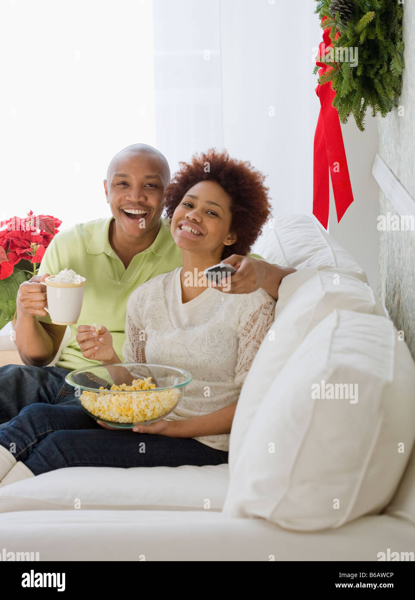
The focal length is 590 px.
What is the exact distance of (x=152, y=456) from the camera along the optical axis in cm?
139

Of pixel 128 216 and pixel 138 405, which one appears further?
pixel 128 216

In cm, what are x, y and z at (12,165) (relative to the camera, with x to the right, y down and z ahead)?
(-113, -78, 344)

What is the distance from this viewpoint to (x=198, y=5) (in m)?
3.23

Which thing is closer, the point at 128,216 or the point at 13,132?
the point at 128,216

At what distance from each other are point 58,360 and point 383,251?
1.17 meters

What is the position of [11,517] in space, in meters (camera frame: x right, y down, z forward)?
(-0.36, 0.40, 1.10)

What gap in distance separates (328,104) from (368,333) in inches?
54.2

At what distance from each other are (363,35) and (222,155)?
489 mm

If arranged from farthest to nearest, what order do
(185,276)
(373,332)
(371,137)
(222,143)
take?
1. (222,143)
2. (371,137)
3. (185,276)
4. (373,332)

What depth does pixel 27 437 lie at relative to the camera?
142 centimetres

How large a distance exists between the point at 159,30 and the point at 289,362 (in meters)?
2.73

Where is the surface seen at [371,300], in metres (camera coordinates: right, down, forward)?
(0.35, 0.00, 1.27)

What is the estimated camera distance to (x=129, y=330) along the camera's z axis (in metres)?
1.72

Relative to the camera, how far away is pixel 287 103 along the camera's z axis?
3293 mm

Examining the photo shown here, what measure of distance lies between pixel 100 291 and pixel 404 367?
1.15 meters

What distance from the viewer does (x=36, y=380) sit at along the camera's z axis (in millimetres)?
1806

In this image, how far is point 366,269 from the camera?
7.94 feet

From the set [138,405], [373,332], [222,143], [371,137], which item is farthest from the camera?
[222,143]

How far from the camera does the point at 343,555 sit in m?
0.84

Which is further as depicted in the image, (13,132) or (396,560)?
(13,132)

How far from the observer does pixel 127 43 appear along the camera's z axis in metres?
3.27
